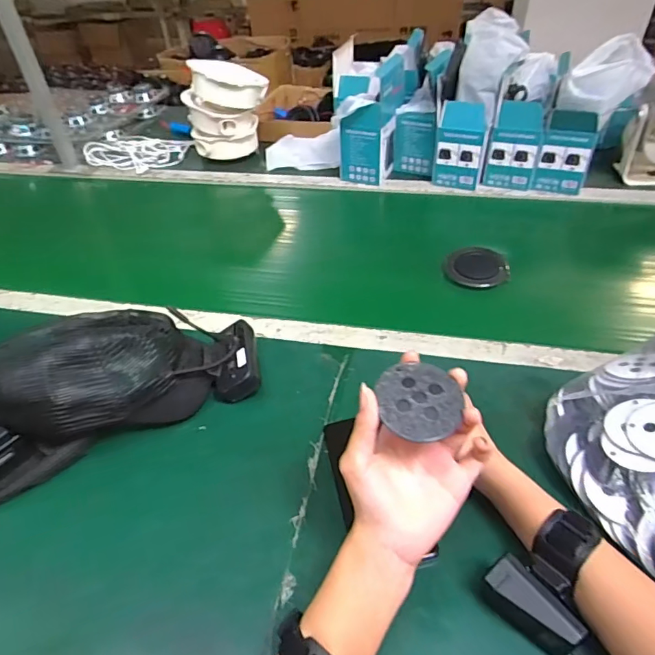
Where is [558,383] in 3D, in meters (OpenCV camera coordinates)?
(0.252, 0.061, 0.512)

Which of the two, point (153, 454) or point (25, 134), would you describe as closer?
point (153, 454)

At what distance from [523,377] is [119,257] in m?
1.080

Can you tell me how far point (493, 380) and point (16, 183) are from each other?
131.5 centimetres

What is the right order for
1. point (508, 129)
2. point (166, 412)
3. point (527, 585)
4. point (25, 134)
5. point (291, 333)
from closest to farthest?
1. point (527, 585)
2. point (166, 412)
3. point (291, 333)
4. point (508, 129)
5. point (25, 134)

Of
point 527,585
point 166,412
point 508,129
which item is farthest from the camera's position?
point 508,129

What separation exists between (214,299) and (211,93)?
563 mm

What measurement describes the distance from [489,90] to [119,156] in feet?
2.591

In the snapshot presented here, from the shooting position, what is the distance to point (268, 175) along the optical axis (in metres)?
1.007

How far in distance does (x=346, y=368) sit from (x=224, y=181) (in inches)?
22.89

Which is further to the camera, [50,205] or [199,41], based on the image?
[199,41]

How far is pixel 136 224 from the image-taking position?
3.943ft

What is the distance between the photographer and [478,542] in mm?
404

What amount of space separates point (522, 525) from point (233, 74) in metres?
0.939

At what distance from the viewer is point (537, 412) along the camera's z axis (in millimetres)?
482

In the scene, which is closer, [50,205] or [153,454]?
[153,454]

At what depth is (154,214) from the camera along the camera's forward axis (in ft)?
3.927

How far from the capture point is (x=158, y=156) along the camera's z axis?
1056mm

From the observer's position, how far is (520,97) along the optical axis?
0.813 meters

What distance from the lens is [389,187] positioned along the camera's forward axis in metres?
0.916

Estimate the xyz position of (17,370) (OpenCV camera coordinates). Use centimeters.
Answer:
(-28.6, 4.0, 43.3)

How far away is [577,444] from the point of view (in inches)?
17.54

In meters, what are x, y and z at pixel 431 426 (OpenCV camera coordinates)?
(0.071, 0.068, 0.319)
